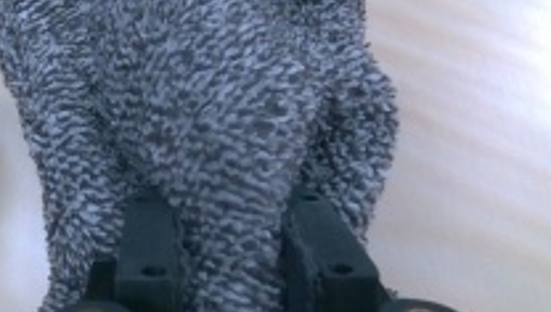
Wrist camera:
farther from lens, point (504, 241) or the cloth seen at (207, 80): point (504, 241)
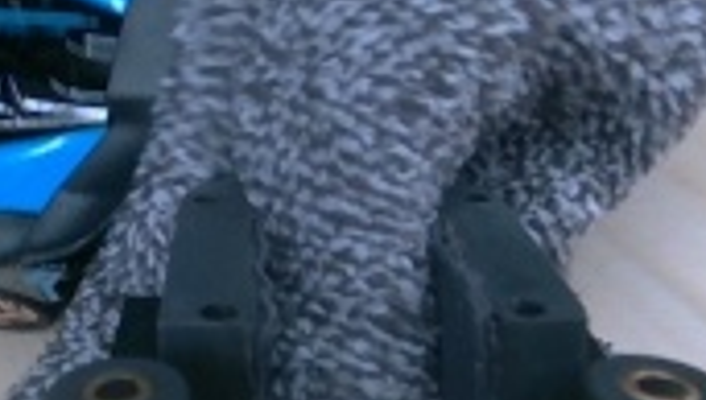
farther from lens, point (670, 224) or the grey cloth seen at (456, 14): point (670, 224)
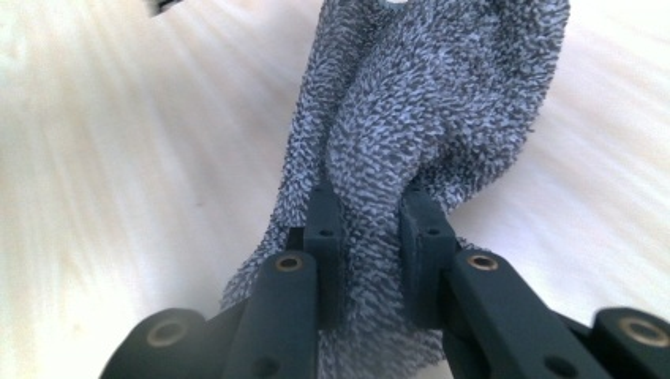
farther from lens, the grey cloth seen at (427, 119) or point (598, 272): point (598, 272)
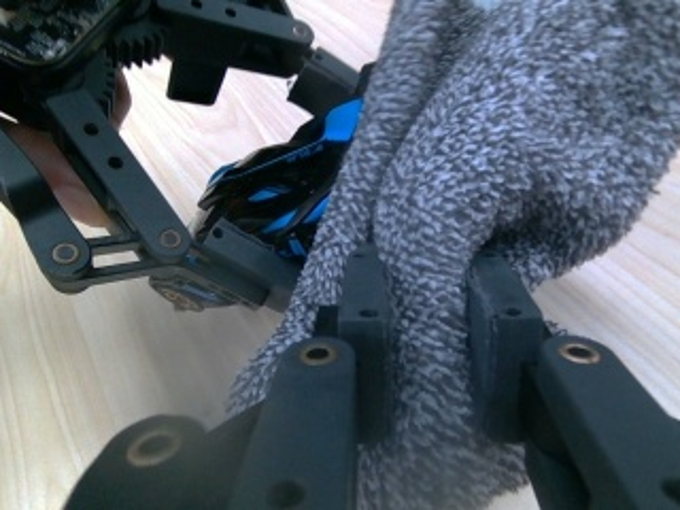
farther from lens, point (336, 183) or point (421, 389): point (336, 183)
